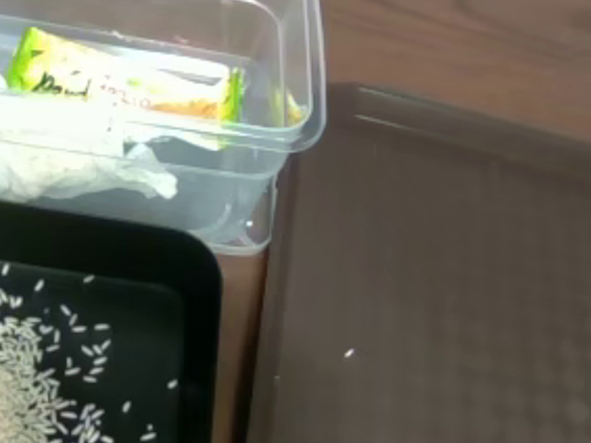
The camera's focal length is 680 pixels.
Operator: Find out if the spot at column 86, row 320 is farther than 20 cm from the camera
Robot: yes
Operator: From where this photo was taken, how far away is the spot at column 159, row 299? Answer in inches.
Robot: Depth: 13.2 in.
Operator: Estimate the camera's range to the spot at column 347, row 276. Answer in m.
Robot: About 0.377 m from the camera.
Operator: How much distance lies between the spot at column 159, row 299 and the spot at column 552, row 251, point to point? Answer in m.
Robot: approx 0.241 m
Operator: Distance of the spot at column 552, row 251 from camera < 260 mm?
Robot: no
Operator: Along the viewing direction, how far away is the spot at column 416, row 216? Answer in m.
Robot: 0.416 m.
